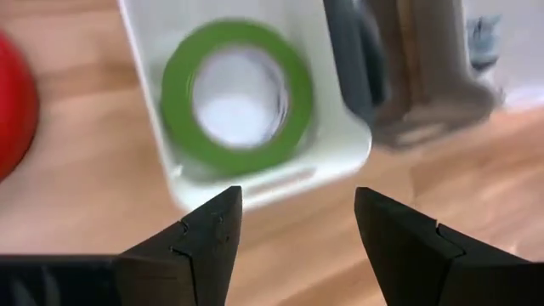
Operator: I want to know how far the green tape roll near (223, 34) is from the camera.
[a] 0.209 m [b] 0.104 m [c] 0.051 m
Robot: [a]
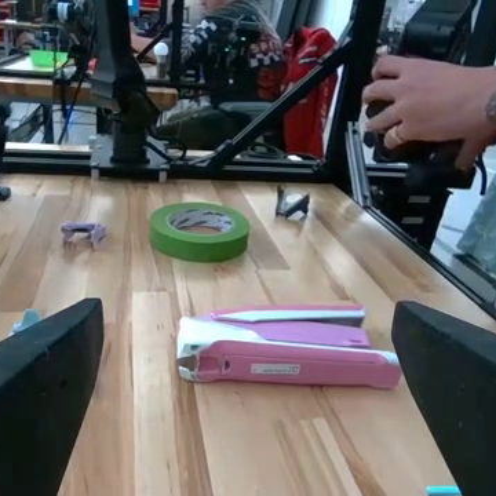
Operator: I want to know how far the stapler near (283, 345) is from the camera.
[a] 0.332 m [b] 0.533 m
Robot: [a]
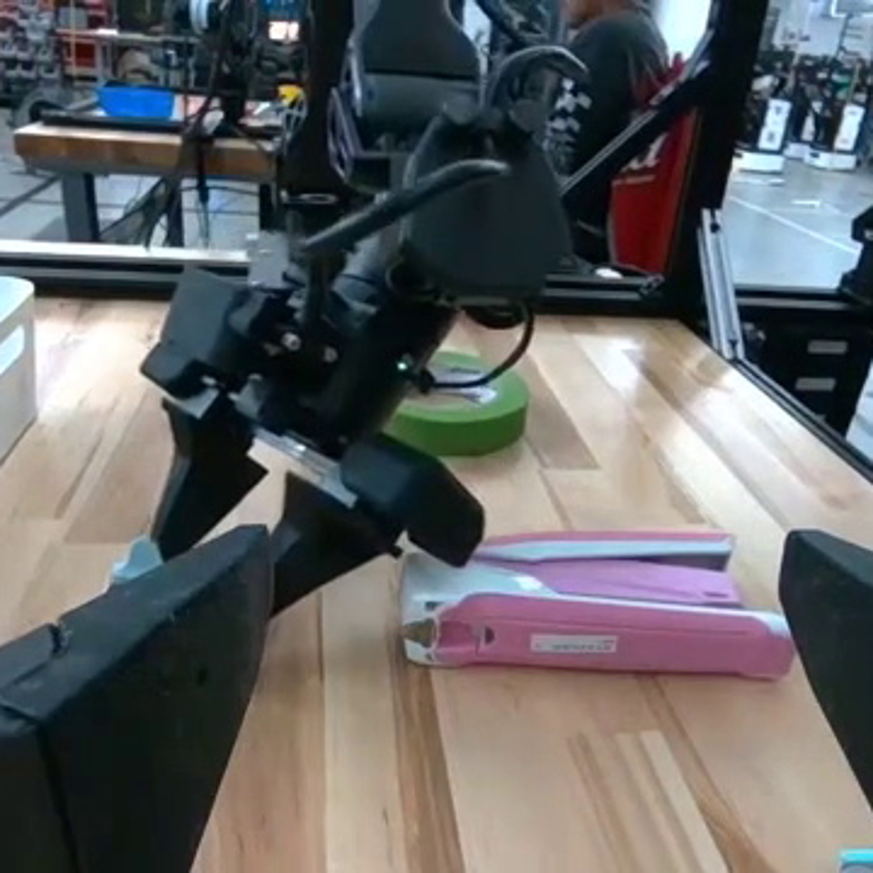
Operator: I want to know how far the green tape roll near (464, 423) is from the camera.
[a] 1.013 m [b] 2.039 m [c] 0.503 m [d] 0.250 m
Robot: [c]
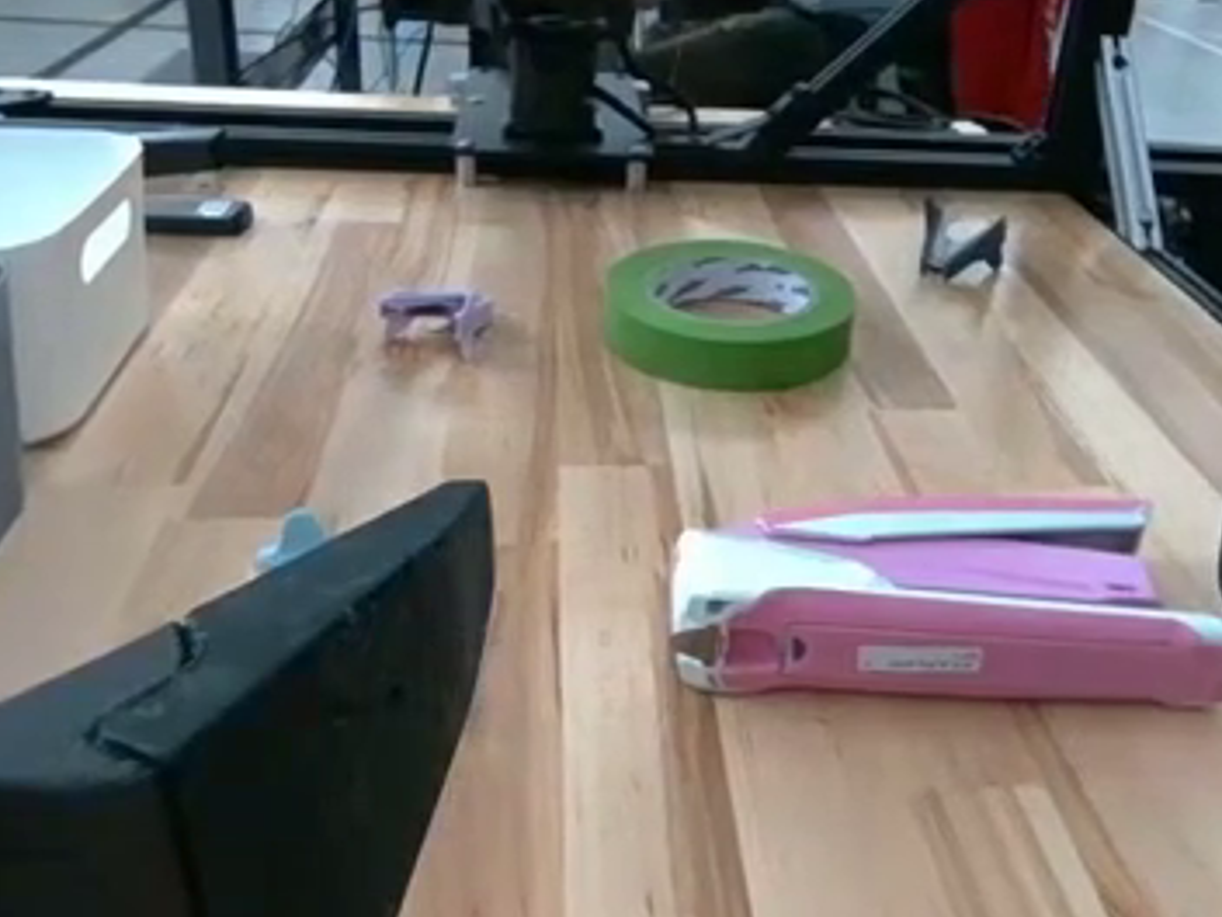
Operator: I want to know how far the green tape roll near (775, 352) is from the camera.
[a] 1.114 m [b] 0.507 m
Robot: [b]
